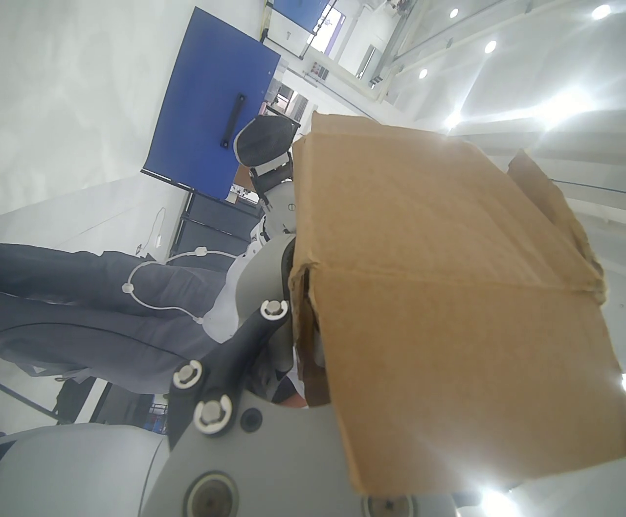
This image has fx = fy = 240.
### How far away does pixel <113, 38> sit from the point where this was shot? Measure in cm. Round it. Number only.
26

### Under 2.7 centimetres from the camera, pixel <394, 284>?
no

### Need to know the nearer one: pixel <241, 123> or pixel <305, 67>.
pixel <241, 123>

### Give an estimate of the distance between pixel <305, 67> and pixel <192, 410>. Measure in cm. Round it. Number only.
639

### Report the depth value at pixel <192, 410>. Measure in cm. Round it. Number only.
6

